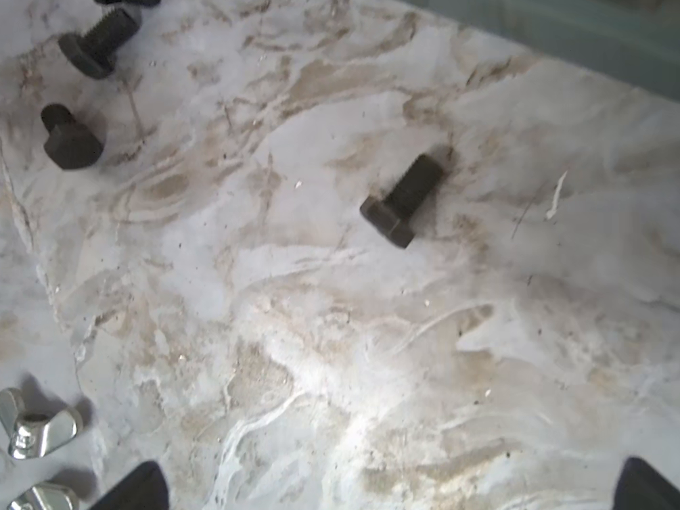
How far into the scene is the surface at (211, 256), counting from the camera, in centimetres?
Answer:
23 centimetres
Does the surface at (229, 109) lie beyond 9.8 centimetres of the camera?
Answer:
Yes
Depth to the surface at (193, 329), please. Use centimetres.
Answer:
23 centimetres
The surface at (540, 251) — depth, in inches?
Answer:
7 inches
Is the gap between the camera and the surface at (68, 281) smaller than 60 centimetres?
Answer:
Yes
